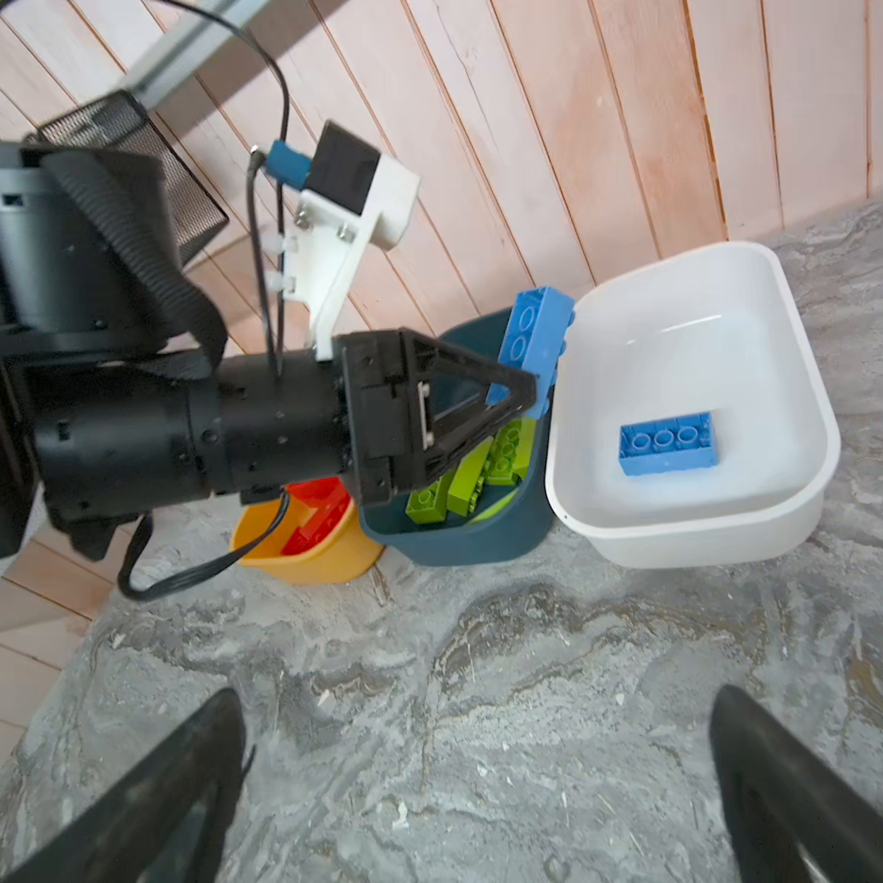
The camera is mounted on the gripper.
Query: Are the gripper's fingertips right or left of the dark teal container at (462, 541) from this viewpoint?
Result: right
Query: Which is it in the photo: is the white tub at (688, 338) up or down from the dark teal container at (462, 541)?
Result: up
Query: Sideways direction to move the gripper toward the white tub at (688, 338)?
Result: right
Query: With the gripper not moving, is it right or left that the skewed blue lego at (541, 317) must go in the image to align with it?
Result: left
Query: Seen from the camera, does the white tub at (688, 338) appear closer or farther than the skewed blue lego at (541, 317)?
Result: farther
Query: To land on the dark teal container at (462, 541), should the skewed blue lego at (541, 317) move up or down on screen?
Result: down
